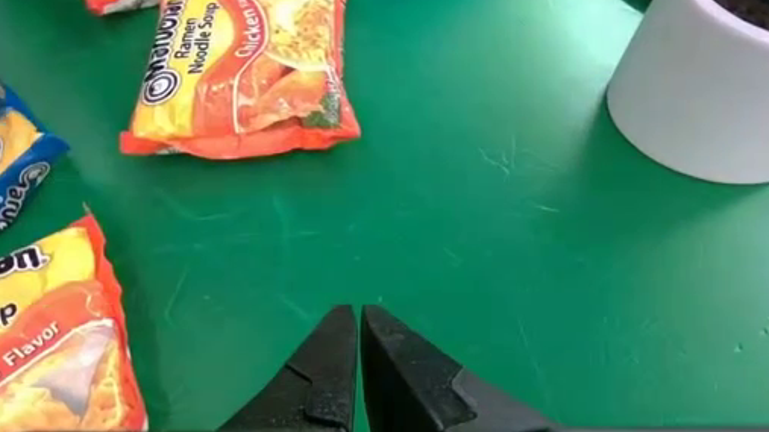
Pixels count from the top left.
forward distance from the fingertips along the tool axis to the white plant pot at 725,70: 4.6 inches
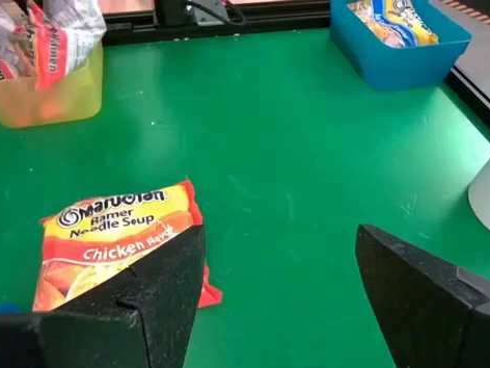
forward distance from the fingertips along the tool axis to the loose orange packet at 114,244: 5.2 inches
